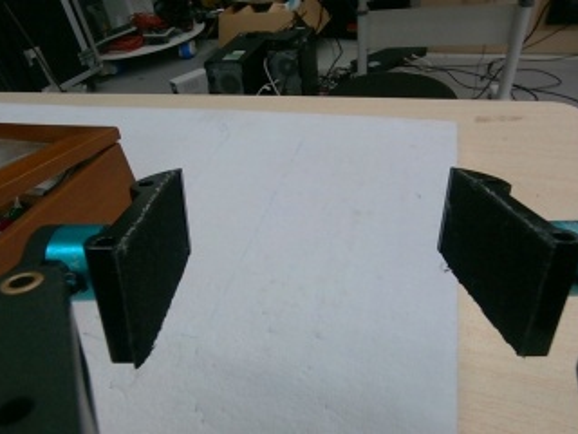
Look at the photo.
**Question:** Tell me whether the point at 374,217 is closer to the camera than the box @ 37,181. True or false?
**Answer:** False.

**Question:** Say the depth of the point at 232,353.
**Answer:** 19.2 centimetres.

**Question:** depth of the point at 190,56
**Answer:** 270.7 centimetres.

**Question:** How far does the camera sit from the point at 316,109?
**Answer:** 40.9 centimetres.

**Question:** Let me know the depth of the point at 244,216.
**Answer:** 27.3 centimetres.

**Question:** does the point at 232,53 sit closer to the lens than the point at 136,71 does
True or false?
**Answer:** True.

